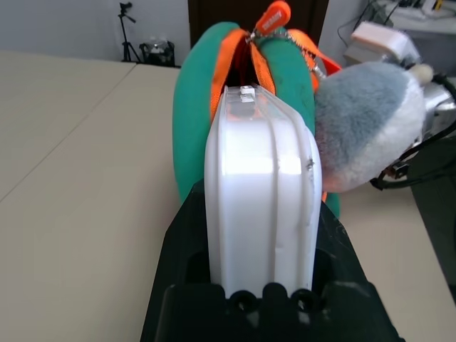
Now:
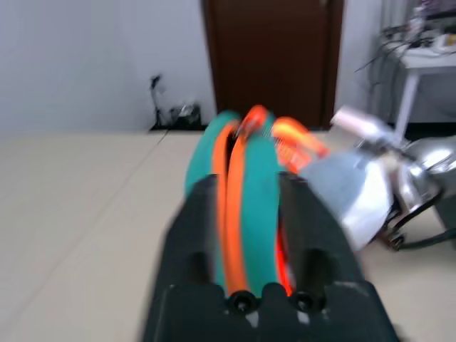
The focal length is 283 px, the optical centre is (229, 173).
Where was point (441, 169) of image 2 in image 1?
[447, 106]
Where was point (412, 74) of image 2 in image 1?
hidden
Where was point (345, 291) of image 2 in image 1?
on the gripper
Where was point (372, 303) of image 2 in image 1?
on the gripper
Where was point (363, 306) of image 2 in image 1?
on the gripper
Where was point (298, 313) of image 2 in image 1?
on the gripper
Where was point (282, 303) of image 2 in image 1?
on the gripper
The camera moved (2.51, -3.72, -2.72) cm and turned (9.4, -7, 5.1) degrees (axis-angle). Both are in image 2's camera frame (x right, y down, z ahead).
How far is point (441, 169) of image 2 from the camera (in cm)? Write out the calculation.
Same point in image 1: (447, 106)
Lens distortion: small
Corrected for the turn = (447, 106) rotated by (-9.4, 7, -5.1) degrees = (494, 127)
Parallax in x = 494 - 441 = 53 px
Pixels from centre = 494 - 229 = 265 px
Depth = (focal length · move right - pixels from centre · move ahead) / parallax = (283 · 2.51 - 265 · (-2.72)) / 53 = (710.33 - (-720.8)) / 53 = 1431.13 / 53 = 27.0 cm
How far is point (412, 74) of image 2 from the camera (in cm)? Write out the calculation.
Same point in image 1: hidden, so can't triangulate
Depth by eye ≈ 123.5 cm
